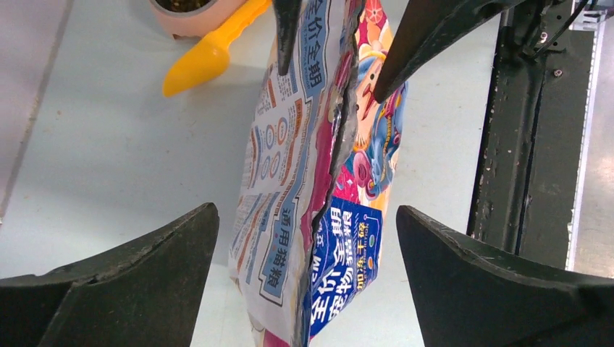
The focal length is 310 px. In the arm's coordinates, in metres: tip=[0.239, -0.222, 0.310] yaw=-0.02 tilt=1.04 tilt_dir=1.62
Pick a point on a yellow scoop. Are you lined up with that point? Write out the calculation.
Yellow scoop: pixel (201, 65)
Going straight down, the gripper lands at: (306, 211)
Offset right in the image: about -0.184 m
Offset up in the image: about 0.219 m
Image right, in the arm's axes = (cos(yaw), sin(yaw)) = (cos(-0.02), sin(-0.02)) = (1.000, -0.020)
Image up, in the arm's axes = (-sin(yaw), cos(yaw)) = (0.020, 1.000)
Move = offset right * image right + offset up * image up = -0.184 * (1.000, -0.020) + 0.219 * (0.020, 1.000) = (-0.180, 0.223) m
New position = tip + move = (0.239, -0.222) + (-0.180, 0.223) = (0.059, 0.001) m
Distance to move = sqrt((-0.180)^2 + 0.223^2) = 0.287 m
Lined up (within 0.02 m)? 0.287 >= 0.02, so no
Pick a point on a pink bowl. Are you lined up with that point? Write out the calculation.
Pink bowl: pixel (186, 24)
Going straight down, the gripper lands at: (306, 211)
Offset right in the image: about -0.216 m
Offset up in the image: about 0.293 m
Image right, in the arm's axes = (cos(yaw), sin(yaw)) = (cos(-0.02), sin(-0.02)) = (1.000, -0.020)
Image up, in the arm's axes = (-sin(yaw), cos(yaw)) = (0.020, 1.000)
Move = offset right * image right + offset up * image up = -0.216 * (1.000, -0.020) + 0.293 * (0.020, 1.000) = (-0.210, 0.297) m
New position = tip + move = (0.239, -0.222) + (-0.210, 0.297) = (0.029, 0.075) m
Distance to move = sqrt((-0.210)^2 + 0.297^2) = 0.364 m
Lined up (within 0.02 m)? 0.364 >= 0.02, so no
